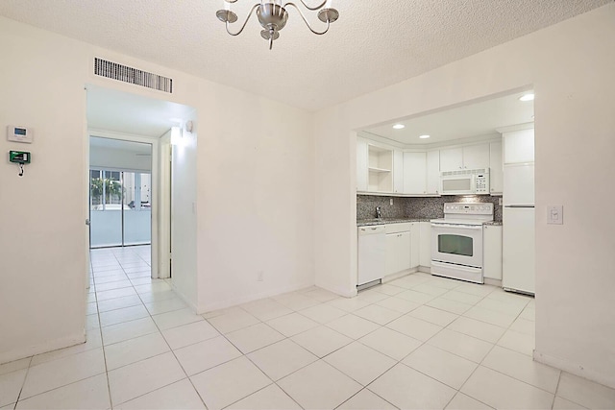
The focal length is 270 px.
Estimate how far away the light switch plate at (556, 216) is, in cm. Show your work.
Opposite edges: (554, 205), (554, 224)
Real size ≈ 14.4 cm
Apparent size = 224 - 205 = 19 px
Distance from the camera = focal length × real size / apparent size = 270 × 14.4 / 19 = 204.6 cm
